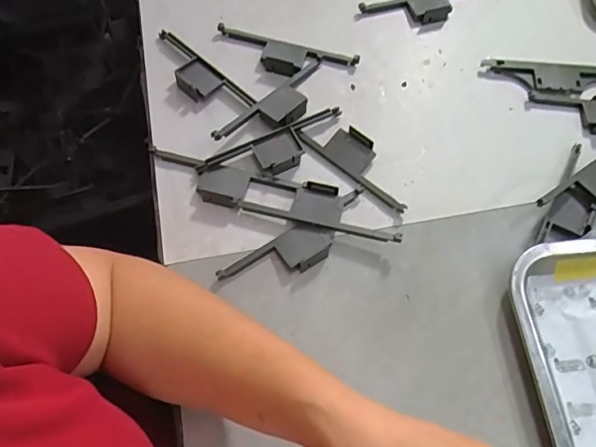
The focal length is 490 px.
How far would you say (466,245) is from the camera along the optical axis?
0.41 m

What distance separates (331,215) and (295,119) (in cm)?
9.9

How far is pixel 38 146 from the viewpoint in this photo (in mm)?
833

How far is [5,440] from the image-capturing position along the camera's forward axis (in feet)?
0.63

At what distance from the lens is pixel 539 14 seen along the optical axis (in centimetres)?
51.6

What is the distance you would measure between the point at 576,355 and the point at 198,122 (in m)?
0.37

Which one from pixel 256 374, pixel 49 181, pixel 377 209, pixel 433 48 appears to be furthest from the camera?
pixel 49 181

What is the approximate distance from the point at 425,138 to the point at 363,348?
0.666 feet

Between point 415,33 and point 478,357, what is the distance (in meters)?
0.32

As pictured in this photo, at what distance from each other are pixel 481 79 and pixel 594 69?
0.359 feet

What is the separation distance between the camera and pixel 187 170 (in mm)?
424

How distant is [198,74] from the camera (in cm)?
46.3

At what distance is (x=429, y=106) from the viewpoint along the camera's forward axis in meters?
0.47

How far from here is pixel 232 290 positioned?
38.7 cm

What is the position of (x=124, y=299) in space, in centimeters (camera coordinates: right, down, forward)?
(-10.9, 4.8, 31.0)

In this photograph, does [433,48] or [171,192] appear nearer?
[171,192]

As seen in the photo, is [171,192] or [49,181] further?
[49,181]

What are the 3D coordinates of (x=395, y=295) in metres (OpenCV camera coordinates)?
(0.077, 0.057, 0.389)

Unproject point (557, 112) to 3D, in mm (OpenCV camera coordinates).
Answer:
(245, -105, 465)

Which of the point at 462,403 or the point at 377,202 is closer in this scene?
the point at 462,403

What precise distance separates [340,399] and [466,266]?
20.8cm

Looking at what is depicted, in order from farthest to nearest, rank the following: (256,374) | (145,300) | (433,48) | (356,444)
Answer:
(433,48) > (145,300) > (256,374) > (356,444)

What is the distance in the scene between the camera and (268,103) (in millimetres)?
449
